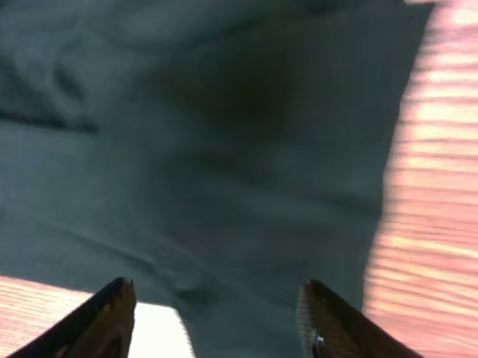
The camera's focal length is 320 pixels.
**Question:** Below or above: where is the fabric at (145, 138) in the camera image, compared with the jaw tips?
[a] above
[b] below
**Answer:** [a]

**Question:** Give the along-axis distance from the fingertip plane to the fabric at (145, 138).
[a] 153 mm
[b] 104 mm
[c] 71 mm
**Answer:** [b]

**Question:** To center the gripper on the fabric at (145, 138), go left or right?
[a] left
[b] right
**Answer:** [a]

